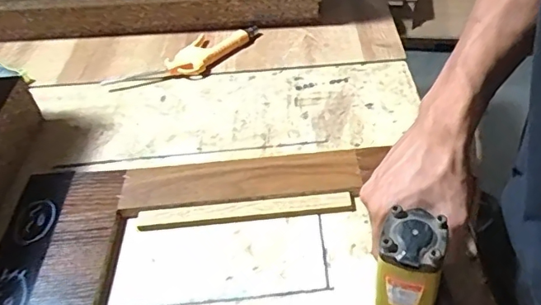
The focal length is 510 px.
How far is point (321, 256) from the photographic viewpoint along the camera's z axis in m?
0.525

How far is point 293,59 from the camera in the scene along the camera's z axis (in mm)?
781

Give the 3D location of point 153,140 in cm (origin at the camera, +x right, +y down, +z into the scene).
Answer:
(-15.0, -1.7, 67.7)

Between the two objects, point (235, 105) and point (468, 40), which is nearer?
point (468, 40)

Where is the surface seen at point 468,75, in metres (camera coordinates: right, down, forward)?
(0.151, -0.059, 0.375)

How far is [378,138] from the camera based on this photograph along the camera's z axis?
64.3cm

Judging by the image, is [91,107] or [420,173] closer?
[420,173]

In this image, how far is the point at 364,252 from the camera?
0.521 m

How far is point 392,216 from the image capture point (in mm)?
354

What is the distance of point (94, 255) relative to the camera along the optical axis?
0.536m

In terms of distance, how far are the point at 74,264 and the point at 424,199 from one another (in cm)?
35.4

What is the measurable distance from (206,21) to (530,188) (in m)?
0.646

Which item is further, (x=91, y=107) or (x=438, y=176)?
(x=91, y=107)

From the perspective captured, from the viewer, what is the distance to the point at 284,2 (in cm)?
81.6

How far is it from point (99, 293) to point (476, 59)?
15.85 inches

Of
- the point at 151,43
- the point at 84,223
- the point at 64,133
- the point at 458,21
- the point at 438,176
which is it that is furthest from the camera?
the point at 458,21

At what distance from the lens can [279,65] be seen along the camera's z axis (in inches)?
30.39

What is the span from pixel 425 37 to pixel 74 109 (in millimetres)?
1716

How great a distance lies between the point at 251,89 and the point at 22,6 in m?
0.400

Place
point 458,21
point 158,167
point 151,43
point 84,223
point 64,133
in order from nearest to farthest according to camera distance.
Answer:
1. point 84,223
2. point 158,167
3. point 64,133
4. point 151,43
5. point 458,21

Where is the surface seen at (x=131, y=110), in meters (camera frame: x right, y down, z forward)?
(-0.194, -0.060, 0.733)

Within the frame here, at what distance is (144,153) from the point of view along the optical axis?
662mm

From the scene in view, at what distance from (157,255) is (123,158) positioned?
0.538 ft
